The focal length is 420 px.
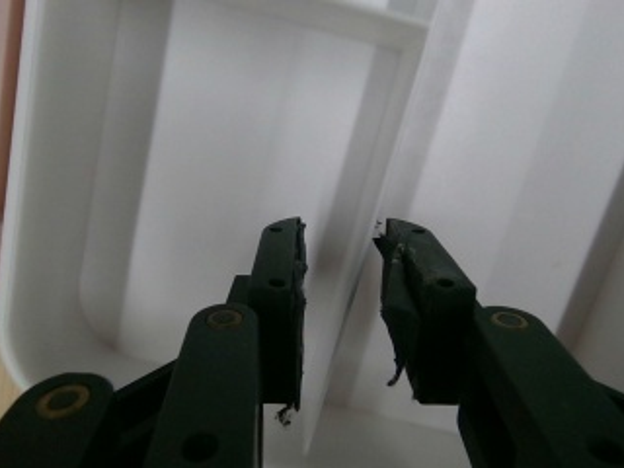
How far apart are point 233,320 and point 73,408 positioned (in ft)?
0.084

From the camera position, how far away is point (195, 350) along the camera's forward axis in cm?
6.3

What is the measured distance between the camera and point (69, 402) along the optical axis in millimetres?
55

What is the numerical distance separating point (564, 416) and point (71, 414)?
6.1 cm

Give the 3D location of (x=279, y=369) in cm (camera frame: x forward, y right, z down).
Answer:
(7.9, -0.6, 2.5)

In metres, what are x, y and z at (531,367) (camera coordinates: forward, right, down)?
(0.060, 0.031, 0.019)

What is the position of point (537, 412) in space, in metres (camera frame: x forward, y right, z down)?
(0.051, 0.027, 0.022)

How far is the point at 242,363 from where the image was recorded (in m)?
0.060

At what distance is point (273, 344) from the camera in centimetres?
7.8

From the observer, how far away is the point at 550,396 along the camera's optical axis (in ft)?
0.177

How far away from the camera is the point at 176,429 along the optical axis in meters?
0.048

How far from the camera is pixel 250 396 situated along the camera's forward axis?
2.12 inches

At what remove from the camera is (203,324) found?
0.069 metres

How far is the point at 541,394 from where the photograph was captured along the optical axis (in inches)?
2.13
